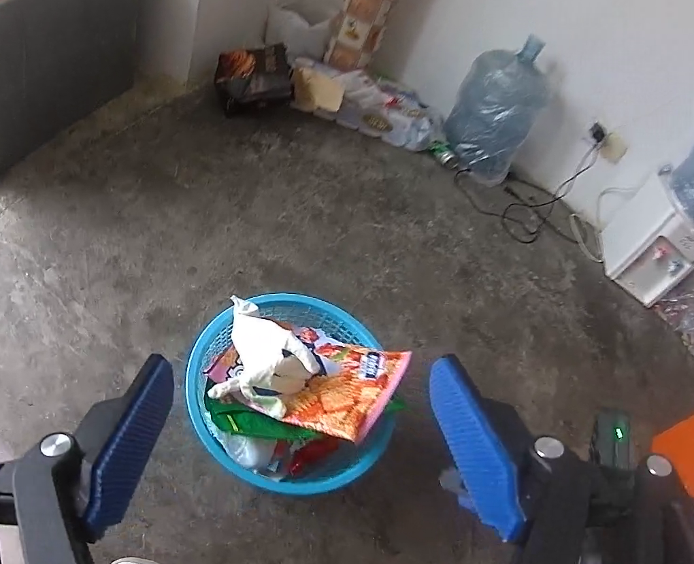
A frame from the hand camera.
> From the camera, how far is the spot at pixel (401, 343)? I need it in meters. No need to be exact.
Roughly 0.82 m.
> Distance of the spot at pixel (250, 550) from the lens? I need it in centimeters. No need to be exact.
Roughly 52 cm.
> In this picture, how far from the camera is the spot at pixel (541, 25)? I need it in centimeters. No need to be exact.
Roughly 106 cm.
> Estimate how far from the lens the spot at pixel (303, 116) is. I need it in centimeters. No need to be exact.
Roughly 115 cm.
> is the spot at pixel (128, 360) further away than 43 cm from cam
Yes.
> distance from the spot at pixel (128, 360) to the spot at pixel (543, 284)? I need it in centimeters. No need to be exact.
Roughly 105 cm.
